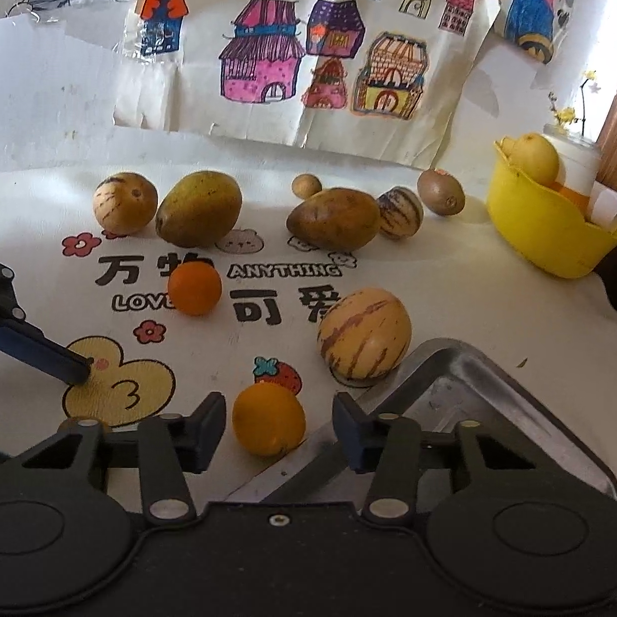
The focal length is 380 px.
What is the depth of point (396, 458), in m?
0.077
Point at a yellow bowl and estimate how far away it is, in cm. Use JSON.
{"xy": [544, 227], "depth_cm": 31.5}
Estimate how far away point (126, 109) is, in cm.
29.2
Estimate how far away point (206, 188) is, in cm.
24.2
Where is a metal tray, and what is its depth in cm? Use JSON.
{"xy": [446, 382], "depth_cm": 22.5}
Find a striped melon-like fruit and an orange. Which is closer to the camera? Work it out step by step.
Striped melon-like fruit: at (365, 333), depth: about 18.9 cm
Orange: at (268, 419), depth: about 16.2 cm
Comparison: 16.2 < 18.9
Answer: orange
